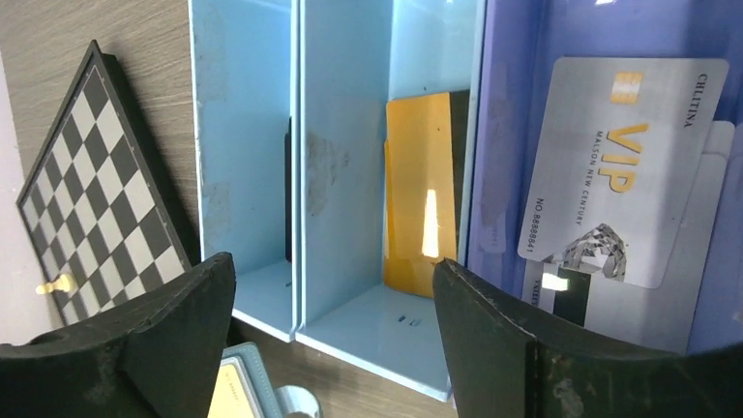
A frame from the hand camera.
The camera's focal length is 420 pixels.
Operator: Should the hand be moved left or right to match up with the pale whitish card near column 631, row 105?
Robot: Easy: right.
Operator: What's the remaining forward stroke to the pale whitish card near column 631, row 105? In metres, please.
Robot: 0.052 m.
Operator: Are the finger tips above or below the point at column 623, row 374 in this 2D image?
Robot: The finger tips appear above the point at column 623, row 374 in the 2D image.
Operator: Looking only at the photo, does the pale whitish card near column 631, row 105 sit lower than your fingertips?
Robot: No.
